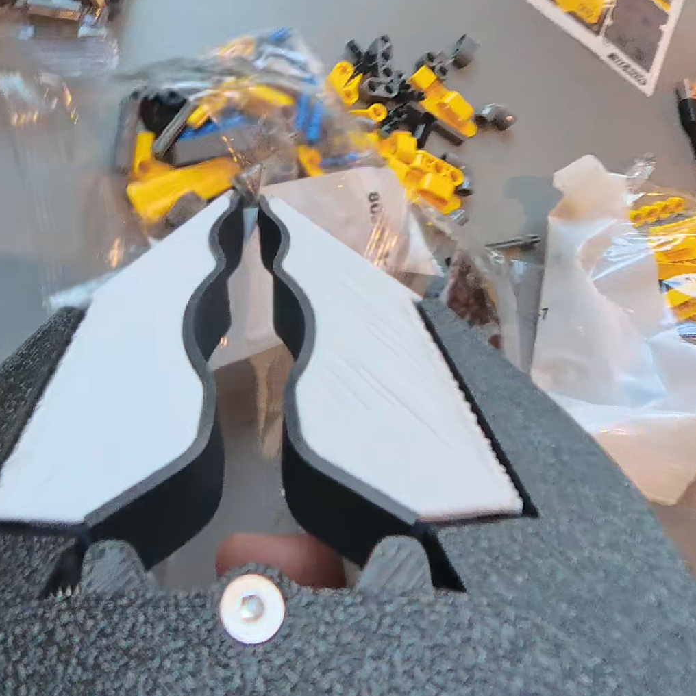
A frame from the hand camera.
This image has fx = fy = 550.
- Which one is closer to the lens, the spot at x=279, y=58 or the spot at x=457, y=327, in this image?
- the spot at x=457, y=327
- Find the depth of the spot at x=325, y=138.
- roughly 0.185 metres
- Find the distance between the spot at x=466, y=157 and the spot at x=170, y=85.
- roughly 0.137 metres
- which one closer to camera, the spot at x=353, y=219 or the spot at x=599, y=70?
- the spot at x=353, y=219
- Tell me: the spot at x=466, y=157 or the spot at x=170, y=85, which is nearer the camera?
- the spot at x=170, y=85
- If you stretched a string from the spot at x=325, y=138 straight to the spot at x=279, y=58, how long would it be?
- roughly 0.037 metres
